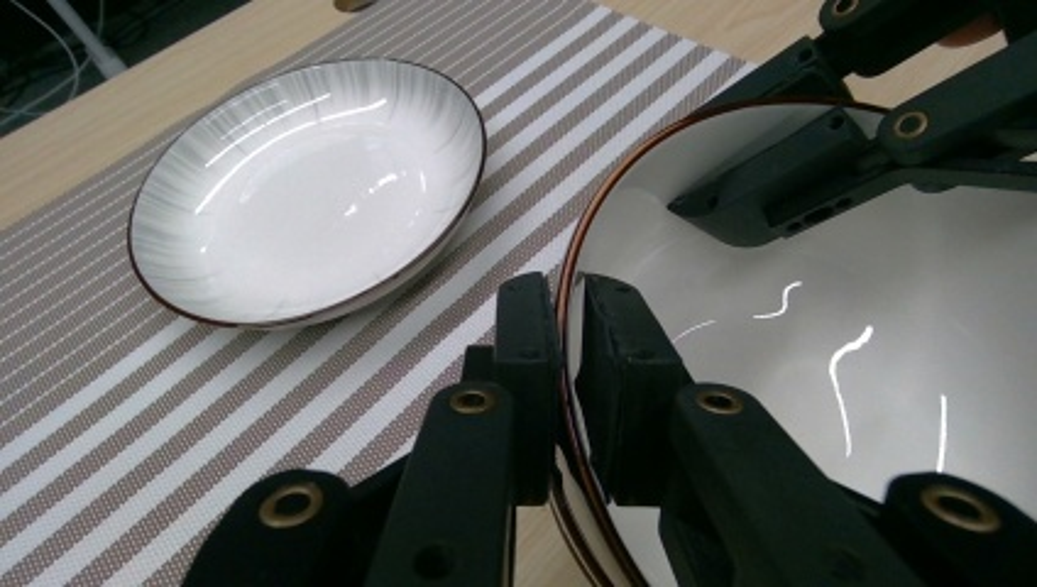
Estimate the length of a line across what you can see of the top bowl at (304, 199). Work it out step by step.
Real size ≈ 17.7 cm
Opposite edges: (143, 279), (477, 112)
Size in pixels = √((477 - 143)² + (279 - 112)²) = 373 px
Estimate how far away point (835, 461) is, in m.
0.145
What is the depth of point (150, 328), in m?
0.262
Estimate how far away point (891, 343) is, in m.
0.135
